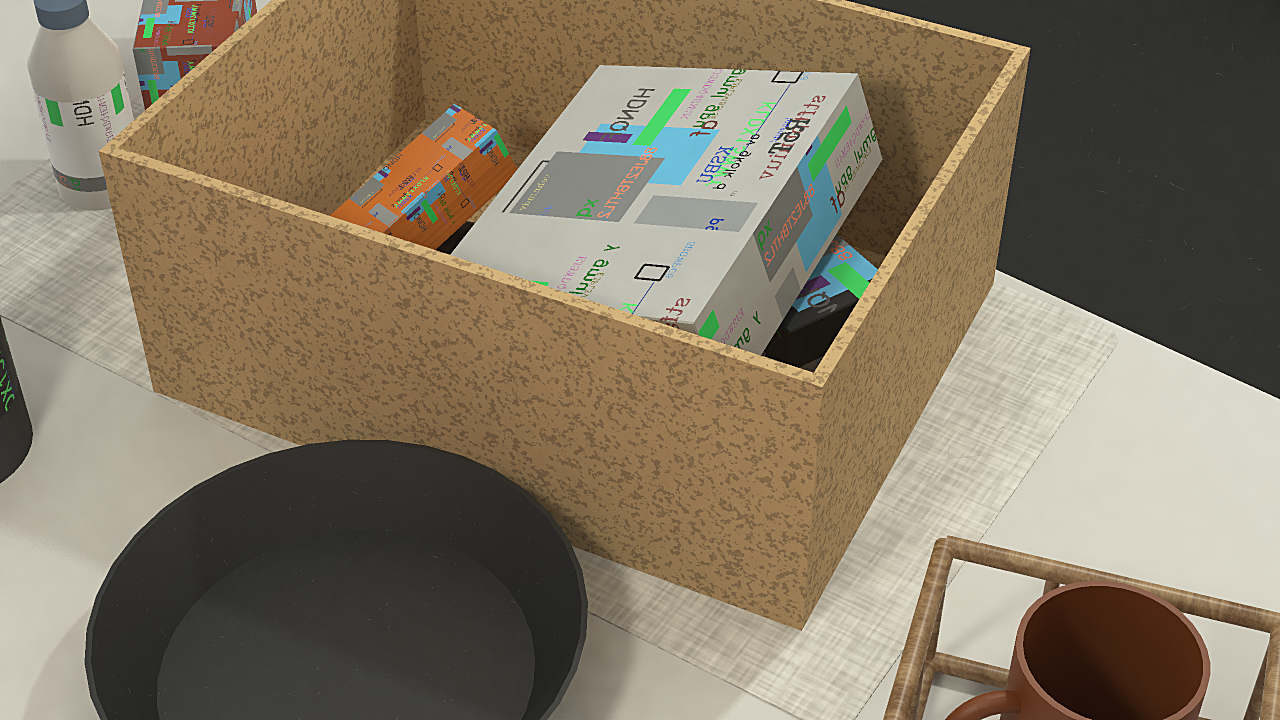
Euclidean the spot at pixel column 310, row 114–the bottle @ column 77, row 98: 14 centimeters
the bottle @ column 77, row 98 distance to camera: 120 centimeters
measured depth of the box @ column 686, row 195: 104 centimeters
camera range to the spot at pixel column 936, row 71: 112 centimeters
